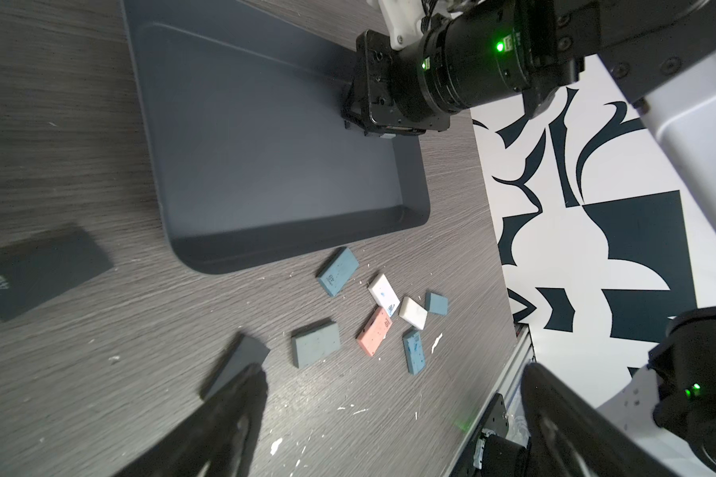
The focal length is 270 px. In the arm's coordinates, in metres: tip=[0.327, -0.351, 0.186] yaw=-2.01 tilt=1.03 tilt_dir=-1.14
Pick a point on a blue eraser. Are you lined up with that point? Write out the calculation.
Blue eraser: at (332, 277)
Where the gripper would land if it went straight down: (230, 338)
Error right in the picture ≈ 0.083 m
Error up in the picture ≈ 0.048 m
Picture right, in the arm's axes = (cos(yaw), sin(yaw)) = (cos(-2.01), sin(-2.01)) = (-0.425, -0.905)
Picture up, in the arm's axes = (-sin(yaw), cos(yaw)) = (0.905, -0.425)
Move = error right × picture right + error up × picture up = 0.083 × (-0.425, -0.905) + 0.048 × (0.905, -0.425) = (0.008, -0.096) m
Target = tip + move = (0.327, -0.351) + (0.008, -0.096) = (0.335, -0.447) m
Length of the move = √(0.008² + (-0.096)²) = 0.096 m
Lined up (within 0.02 m)? 0.096 ≥ 0.02, so no
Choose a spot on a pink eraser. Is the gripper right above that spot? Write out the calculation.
Pink eraser: at (375, 330)
Where the gripper would land if it went straight down: (230, 338)
Error right in the picture ≈ 0.147 m
Error up in the picture ≈ -0.005 m, after correcting for the viewing angle (in raw pixels, the point is above the landing spot)
Picture right, in the arm's axes = (cos(yaw), sin(yaw)) = (cos(-2.01), sin(-2.01)) = (-0.425, -0.905)
Picture up, in the arm's axes = (-sin(yaw), cos(yaw)) = (0.905, -0.425)
Move = error right × picture right + error up × picture up = 0.147 × (-0.425, -0.905) + (-0.005) × (0.905, -0.425) = (-0.067, -0.131) m
Target = tip + move = (0.327, -0.351) + (-0.067, -0.131) = (0.260, -0.482) m
Length of the move = √((-0.067)² + (-0.131)²) = 0.147 m
Lined up (within 0.02 m)? 0.147 ≥ 0.02, so no
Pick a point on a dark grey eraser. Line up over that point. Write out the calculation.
Dark grey eraser: at (314, 343)
Where the gripper would land if it went straight down: (230, 338)
Error right in the picture ≈ 0.069 m
Error up in the picture ≈ -0.010 m
Picture right, in the arm's axes = (cos(yaw), sin(yaw)) = (cos(-2.01), sin(-2.01)) = (-0.425, -0.905)
Picture up, in the arm's axes = (-sin(yaw), cos(yaw)) = (0.905, -0.425)
Move = error right × picture right + error up × picture up = 0.069 × (-0.425, -0.905) + (-0.010) × (0.905, -0.425) = (-0.038, -0.058) m
Target = tip + move = (0.327, -0.351) + (-0.038, -0.058) = (0.289, -0.409) m
Length of the move = √((-0.038)² + (-0.058)²) = 0.069 m
Lined up before the move (within 0.02 m)? 0.069 ≥ 0.02, so no
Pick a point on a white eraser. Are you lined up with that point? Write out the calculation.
White eraser: at (380, 289)
Where the gripper would land if it went straight down: (230, 338)
Error right in the picture ≈ 0.153 m
Error up in the picture ≈ 0.039 m
Picture right, in the arm's axes = (cos(yaw), sin(yaw)) = (cos(-2.01), sin(-2.01)) = (-0.425, -0.905)
Picture up, in the arm's axes = (-sin(yaw), cos(yaw)) = (0.905, -0.425)
Move = error right × picture right + error up × picture up = 0.153 × (-0.425, -0.905) + 0.039 × (0.905, -0.425) = (-0.030, -0.155) m
Target = tip + move = (0.327, -0.351) + (-0.030, -0.155) = (0.297, -0.506) m
Length of the move = √((-0.030)² + (-0.155)²) = 0.158 m
Lined up (within 0.02 m)? 0.158 ≥ 0.02, so no
